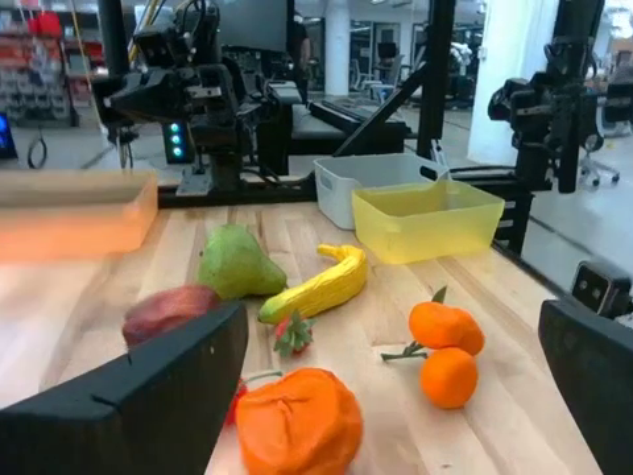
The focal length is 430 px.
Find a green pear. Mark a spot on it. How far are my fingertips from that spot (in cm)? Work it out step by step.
Where the fingertips would meet: at (398, 316), depth ≈ 11.0 cm
Green pear: at (239, 271), depth ≈ 42.4 cm
Ahead = object depth - fingertip depth = 42.4 - 11.0 = 31.4 cm
Right of the fingertips ≈ -12.8 cm
Down from the fingertips ≈ 1.0 cm
Total distance = √(ahead² + right² + down²) = √(31.4² + (-12.8)² + 1.0²) = 33.9 cm
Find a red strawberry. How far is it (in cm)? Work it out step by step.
Location: (294, 335)
Edge pixels: (275, 333), (311, 335)
Size in the image = √((311 - 275)² + (335 - 333)²) = 36 px
Physical size ≈ 3.0 cm
Depth = focal length × physical size / size in the image = 430 × 3.0 / 36 = 35.8 cm
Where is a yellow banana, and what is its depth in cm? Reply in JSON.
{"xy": [335, 285], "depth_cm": 43.6}
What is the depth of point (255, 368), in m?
0.353
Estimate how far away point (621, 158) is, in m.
4.786
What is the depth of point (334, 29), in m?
3.454
